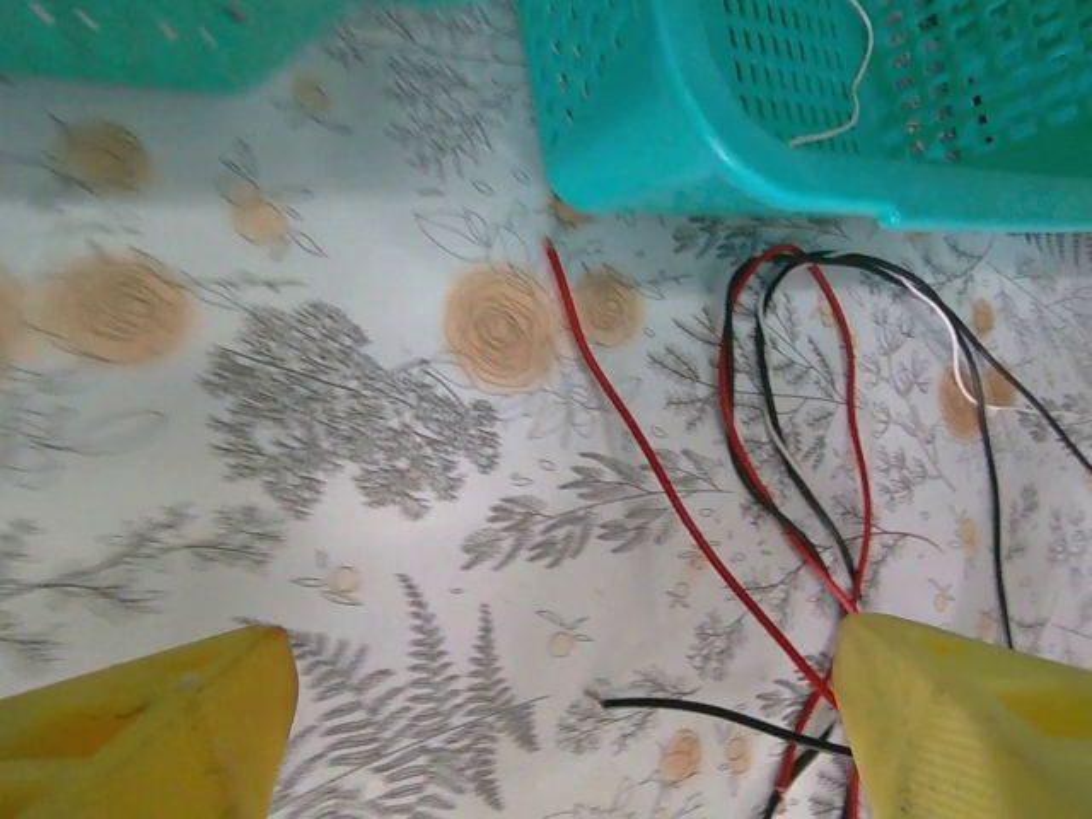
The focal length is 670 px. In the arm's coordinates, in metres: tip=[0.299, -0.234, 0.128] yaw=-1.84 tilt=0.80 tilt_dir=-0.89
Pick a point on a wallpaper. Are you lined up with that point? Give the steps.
Wallpaper: pixel (301, 401)
Spot straight below the gripper: (367, 592)
Error right in the picture ~ -0.021 m
Error up in the picture ~ 0.053 m
Picture right, in the arm's axes = (cos(yaw), sin(yaw)) = (cos(-1.84), sin(-1.84)) = (-0.266, -0.964)
Picture up, in the arm's axes = (-sin(yaw), cos(yaw)) = (0.964, -0.266)
Move = error right * picture right + error up * picture up = -0.021 * (-0.266, -0.964) + 0.053 * (0.964, -0.266) = (0.057, 0.006) m
Goal = tip + move = (0.299, -0.234) + (0.057, 0.006) = (0.356, -0.228) m
Length of the move = sqrt(0.057**2 + 0.006**2) = 0.057 m
Lined up (within 0.02 m)? 0.057 >= 0.02, so no
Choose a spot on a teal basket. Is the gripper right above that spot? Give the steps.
Teal basket: pixel (673, 103)
Spot straight below the gripper: (367, 592)
Error right in the picture ~ 0.027 m
Error up in the picture ~ 0.096 m
Picture right, in the arm's axes = (cos(yaw), sin(yaw)) = (cos(-1.84), sin(-1.84)) = (-0.266, -0.964)
Picture up, in the arm's axes = (-sin(yaw), cos(yaw)) = (0.964, -0.266)
Move = error right * picture right + error up * picture up = 0.027 * (-0.266, -0.964) + 0.096 * (0.964, -0.266) = (0.085, -0.052) m
Goal = tip + move = (0.299, -0.234) + (0.085, -0.052) = (0.384, -0.286) m
Length of the move = sqrt(0.085**2 + (-0.052)**2) = 0.100 m
Lined up (within 0.02 m)? 0.100 >= 0.02, so no
